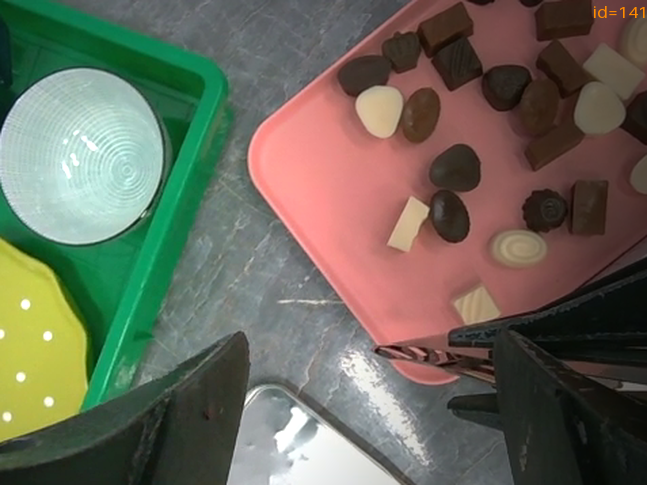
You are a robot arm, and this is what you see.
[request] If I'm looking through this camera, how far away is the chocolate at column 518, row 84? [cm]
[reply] ~34.8 cm.
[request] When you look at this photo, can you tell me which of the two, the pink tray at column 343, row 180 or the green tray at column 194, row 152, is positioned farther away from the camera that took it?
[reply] The pink tray.
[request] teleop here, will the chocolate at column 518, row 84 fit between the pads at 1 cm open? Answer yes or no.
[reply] No.
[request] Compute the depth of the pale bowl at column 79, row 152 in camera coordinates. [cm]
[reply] ~35.7 cm.
